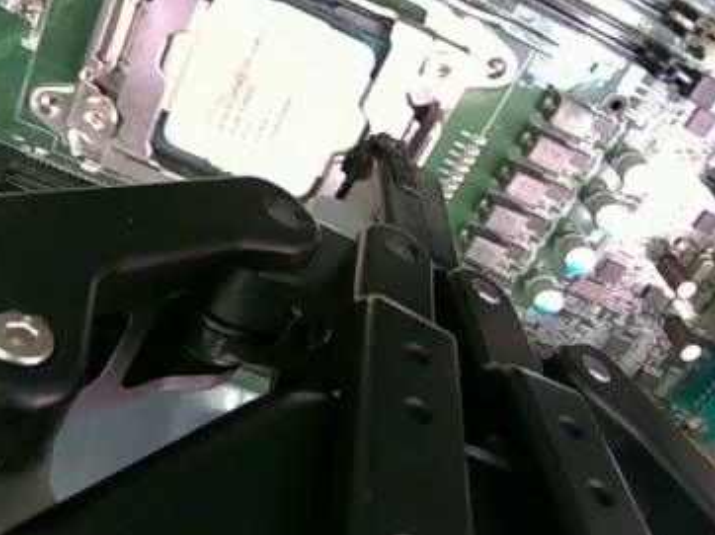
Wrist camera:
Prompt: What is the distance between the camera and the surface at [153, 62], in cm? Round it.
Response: ~18 cm

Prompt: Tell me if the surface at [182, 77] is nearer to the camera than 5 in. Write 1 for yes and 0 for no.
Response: 0

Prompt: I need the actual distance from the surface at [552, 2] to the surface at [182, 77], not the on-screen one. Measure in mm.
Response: ~87 mm

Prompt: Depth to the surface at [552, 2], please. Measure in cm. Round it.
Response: ~18 cm

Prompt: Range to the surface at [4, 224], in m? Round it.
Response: ~0.08 m

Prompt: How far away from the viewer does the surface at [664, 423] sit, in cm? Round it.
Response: ~12 cm

